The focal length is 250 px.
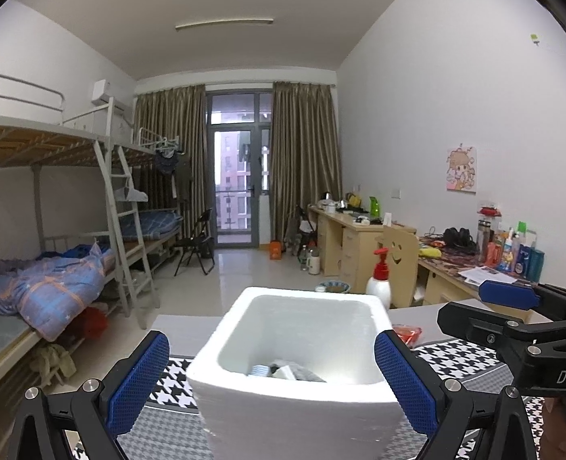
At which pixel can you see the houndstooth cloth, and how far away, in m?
(172, 443), 0.198 m

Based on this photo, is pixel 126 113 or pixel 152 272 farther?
pixel 126 113

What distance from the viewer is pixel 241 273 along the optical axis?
9.599 feet

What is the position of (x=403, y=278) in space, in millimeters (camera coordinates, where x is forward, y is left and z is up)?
(1171, -629, -237)

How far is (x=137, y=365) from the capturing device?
0.070 metres

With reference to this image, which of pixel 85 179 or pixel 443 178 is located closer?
pixel 443 178

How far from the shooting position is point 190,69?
329.6cm

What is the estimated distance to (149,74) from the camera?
3161 mm

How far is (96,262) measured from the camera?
1.196m

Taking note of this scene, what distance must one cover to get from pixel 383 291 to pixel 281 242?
3.463m

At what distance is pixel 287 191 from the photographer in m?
3.790

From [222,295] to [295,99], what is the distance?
3111 mm

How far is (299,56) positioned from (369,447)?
419.8cm

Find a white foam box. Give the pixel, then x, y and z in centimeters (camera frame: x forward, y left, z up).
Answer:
(301, 419), at (13.9, -1.5, -13.3)

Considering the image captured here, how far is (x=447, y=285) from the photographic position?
2.792 feet

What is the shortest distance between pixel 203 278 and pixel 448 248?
2463 mm

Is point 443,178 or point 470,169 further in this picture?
point 443,178

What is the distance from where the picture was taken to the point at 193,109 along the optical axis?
3.437 metres

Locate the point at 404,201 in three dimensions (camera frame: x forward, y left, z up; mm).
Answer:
(2096, -1121, 286)
